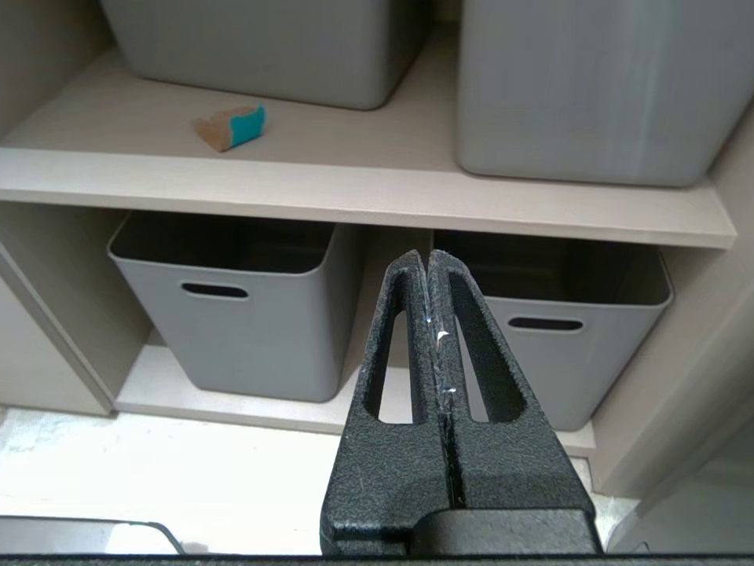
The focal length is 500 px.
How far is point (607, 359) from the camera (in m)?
0.602
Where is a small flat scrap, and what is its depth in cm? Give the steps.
Location: (232, 127)
Edge pixels: (201, 138), (266, 117)
Size in pixels = sqrt((266 - 201)^2 + (138 - 117)^2) = 68 px
Actual size ≈ 7.5 cm
Distance from the camera = focal length * actual size / size in pixels = 500 * 7.5 / 68 = 55.1 cm
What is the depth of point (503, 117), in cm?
42.4
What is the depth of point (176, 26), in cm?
54.0
